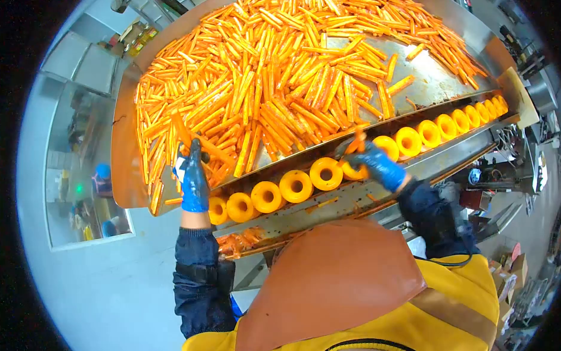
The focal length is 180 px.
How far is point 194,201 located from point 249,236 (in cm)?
40.6

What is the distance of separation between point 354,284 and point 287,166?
494mm

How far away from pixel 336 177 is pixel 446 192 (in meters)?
1.21

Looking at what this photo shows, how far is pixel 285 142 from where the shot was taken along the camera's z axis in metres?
0.44

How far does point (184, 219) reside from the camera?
314 millimetres

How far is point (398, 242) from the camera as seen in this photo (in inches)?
8.67

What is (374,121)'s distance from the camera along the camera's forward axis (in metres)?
0.41

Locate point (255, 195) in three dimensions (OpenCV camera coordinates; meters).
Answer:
(-0.068, 0.056, 0.506)

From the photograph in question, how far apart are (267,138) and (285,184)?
13.1 cm

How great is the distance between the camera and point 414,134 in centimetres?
40.8

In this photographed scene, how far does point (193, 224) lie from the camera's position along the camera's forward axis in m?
0.32

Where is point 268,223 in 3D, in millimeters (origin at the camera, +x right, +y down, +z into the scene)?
(-46, 181, 677)

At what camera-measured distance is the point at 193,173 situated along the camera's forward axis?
31.8cm

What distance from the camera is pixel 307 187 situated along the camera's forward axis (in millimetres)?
480

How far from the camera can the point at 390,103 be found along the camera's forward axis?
0.39 metres

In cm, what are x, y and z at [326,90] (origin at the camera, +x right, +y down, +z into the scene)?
(10.9, -21.0, 40.9)

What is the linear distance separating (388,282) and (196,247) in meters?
0.32
